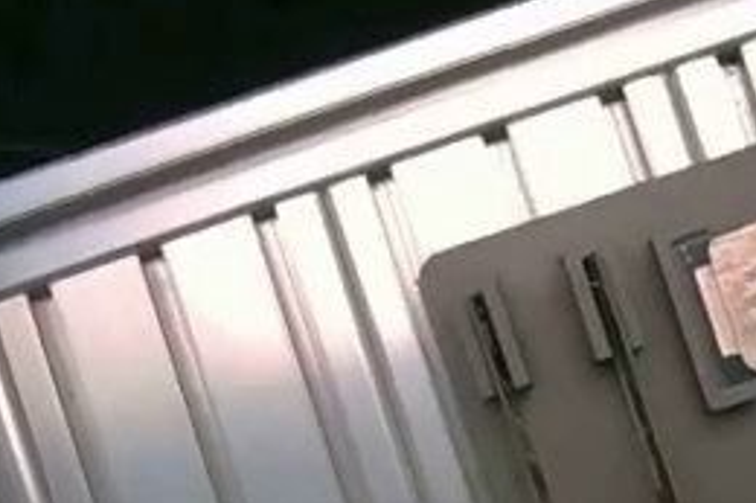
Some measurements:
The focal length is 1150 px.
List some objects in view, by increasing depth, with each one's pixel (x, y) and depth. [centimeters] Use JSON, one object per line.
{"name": "black plastic part", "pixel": [609, 324], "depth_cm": 34.6}
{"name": "black plastic part", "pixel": [495, 356], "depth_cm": 34.7}

